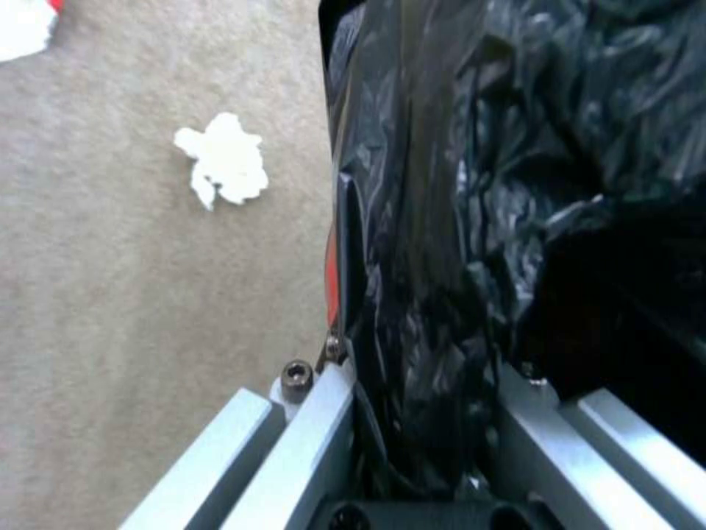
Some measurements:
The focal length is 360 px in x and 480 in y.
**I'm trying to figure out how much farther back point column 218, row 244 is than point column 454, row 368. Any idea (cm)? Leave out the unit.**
27.6

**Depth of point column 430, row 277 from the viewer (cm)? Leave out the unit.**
9.5

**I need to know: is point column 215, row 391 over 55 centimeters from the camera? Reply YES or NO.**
NO.

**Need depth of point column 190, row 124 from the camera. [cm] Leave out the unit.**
40.2

